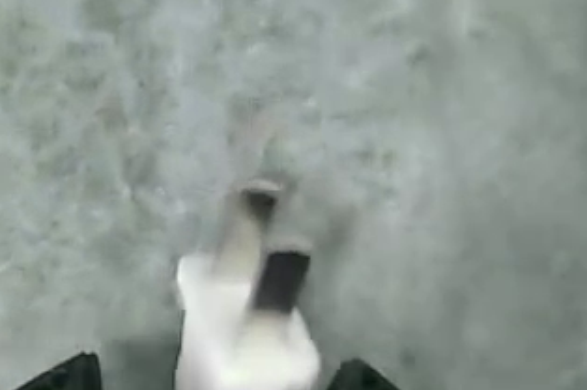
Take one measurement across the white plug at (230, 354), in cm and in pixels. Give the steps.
Physical span ≈ 2.0 cm
Edge pixels: (180, 353), (318, 356)
Apparent span = √((318 - 180)² + (356 - 353)²) = 138 px
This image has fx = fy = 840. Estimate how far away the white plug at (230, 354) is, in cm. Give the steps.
Depth = focal length × physical span / apparent span = 840 × 2.0 / 138 = 12.2 cm
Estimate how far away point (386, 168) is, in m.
0.115
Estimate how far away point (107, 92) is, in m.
0.110
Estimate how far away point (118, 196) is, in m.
0.116
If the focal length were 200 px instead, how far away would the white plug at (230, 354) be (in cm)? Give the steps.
Depth = focal length × physical span / apparent span = 200 × 2.0 / 138 = 2.9 cm
